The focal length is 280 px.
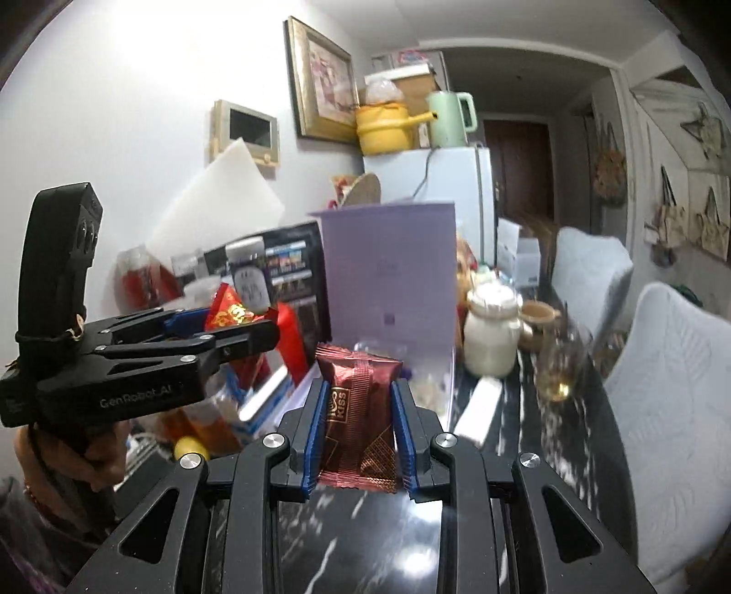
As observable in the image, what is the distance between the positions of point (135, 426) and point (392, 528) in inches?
17.77

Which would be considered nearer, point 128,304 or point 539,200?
point 128,304

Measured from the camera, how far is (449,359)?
0.458m

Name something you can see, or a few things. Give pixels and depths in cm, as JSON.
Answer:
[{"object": "brown Kiss packet", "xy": [359, 411], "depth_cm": 10.9}]

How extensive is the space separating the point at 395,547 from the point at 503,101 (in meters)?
3.584

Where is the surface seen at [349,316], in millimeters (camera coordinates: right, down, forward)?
(-18, 9, 494)

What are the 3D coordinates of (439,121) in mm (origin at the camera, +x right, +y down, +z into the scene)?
(304, -730, 868)

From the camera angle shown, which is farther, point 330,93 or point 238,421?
point 330,93

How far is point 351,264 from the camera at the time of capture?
1.523ft

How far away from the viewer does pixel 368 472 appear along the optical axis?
0.328ft

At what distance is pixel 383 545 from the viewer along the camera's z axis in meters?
0.220

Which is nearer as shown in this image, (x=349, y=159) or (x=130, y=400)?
(x=130, y=400)

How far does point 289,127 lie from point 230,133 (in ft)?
0.925

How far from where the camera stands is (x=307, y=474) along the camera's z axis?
0.216ft

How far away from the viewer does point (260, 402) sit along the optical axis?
1.102 ft

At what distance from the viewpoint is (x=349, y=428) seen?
0.106m

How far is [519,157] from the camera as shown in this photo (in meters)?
2.863

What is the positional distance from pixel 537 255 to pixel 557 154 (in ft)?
10.636
